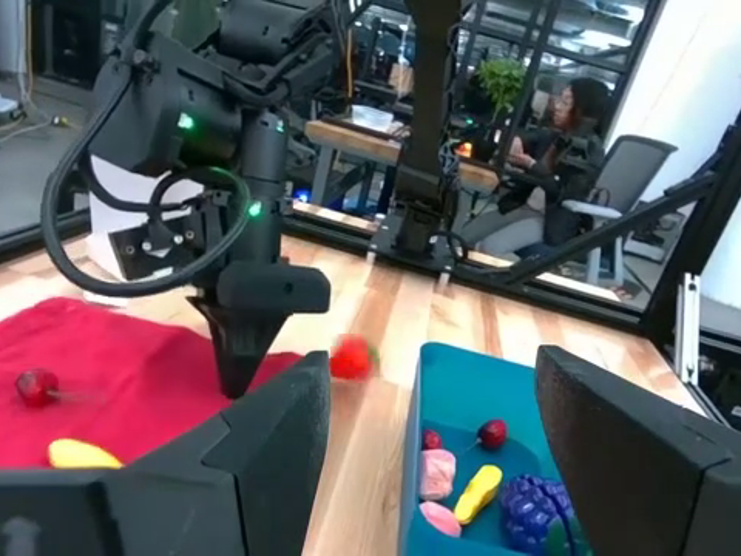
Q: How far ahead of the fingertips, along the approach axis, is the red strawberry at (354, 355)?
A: Roughly 299 mm.
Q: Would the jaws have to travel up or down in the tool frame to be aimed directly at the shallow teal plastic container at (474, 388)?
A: Down.
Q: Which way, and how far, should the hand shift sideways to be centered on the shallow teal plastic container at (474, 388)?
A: Right 62 mm.
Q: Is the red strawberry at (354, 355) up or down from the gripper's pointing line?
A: Down.
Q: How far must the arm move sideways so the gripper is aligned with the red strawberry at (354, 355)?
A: Left 38 mm.
